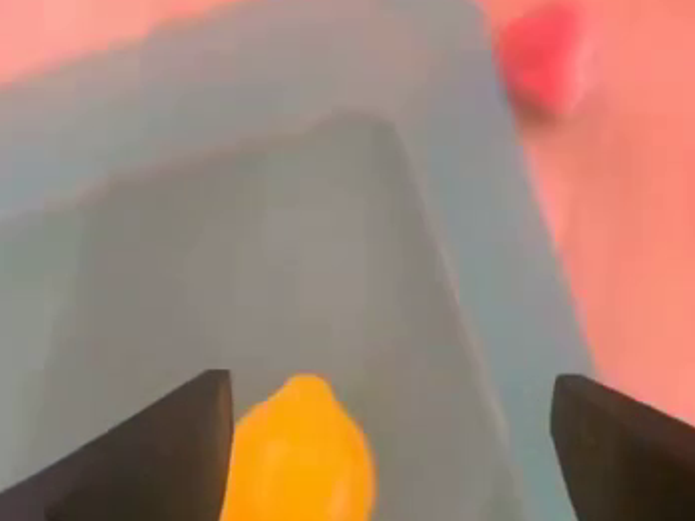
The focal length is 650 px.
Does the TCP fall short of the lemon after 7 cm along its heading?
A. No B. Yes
A. No
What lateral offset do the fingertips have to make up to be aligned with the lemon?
left 1.8 cm
